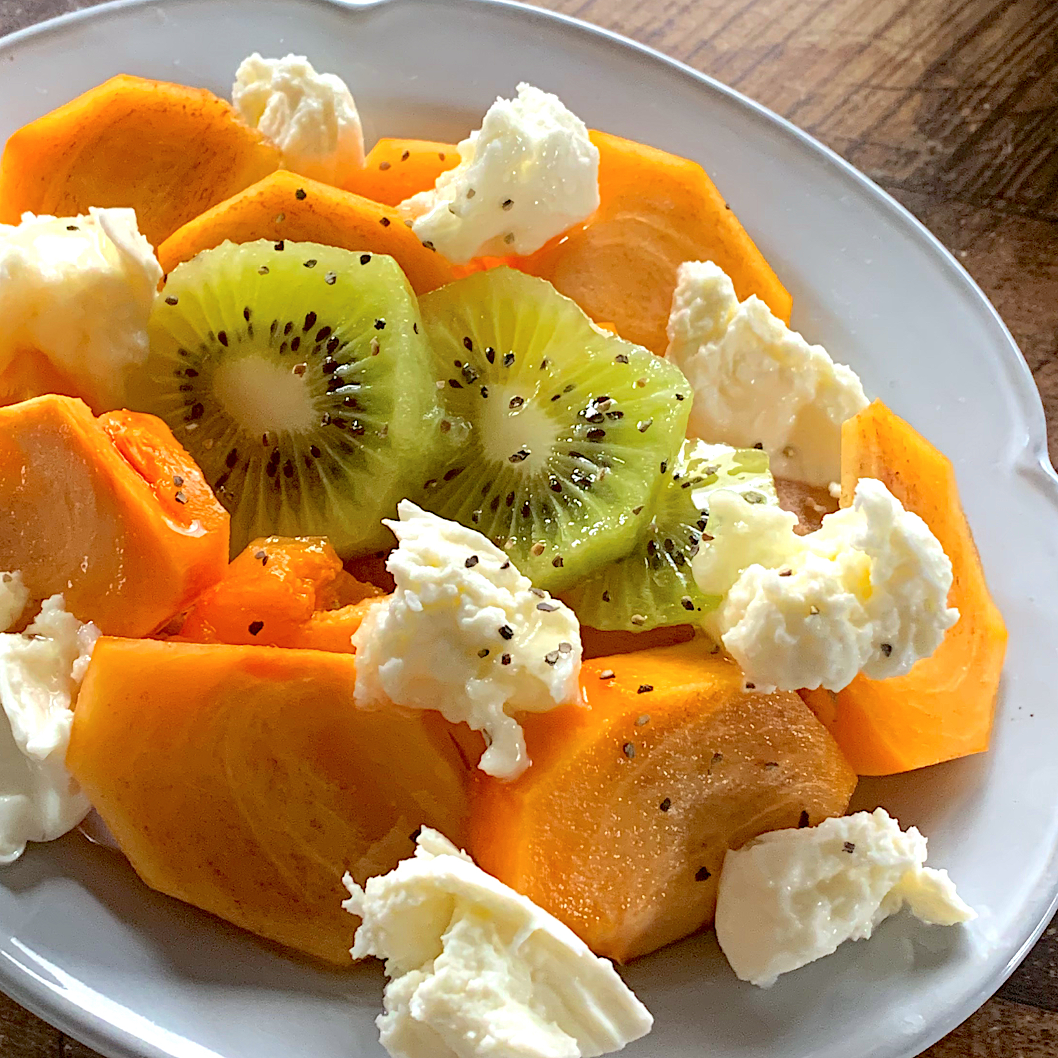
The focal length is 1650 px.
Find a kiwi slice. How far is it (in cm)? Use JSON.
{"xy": [547, 424], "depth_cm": 26.0}
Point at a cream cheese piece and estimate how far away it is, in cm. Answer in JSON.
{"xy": [467, 637], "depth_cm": 22.5}
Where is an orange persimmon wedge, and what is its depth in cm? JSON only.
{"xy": [257, 780], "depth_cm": 23.0}
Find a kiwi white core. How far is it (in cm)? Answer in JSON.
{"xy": [264, 396], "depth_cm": 25.6}
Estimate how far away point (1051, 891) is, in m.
0.248
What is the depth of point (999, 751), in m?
0.262
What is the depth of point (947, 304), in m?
0.303
